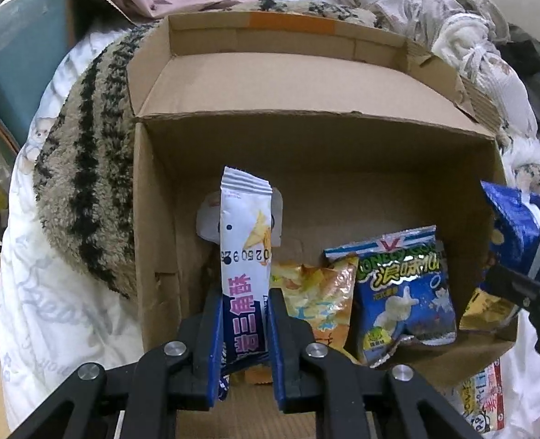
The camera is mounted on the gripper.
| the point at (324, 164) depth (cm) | 23.5 |
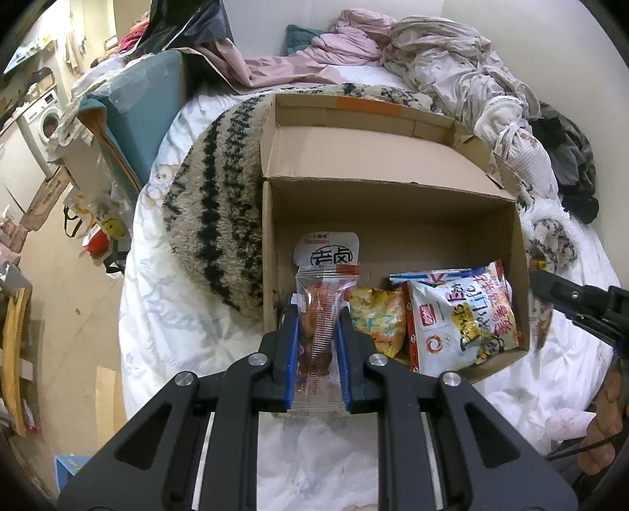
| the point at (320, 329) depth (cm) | 11.7 |
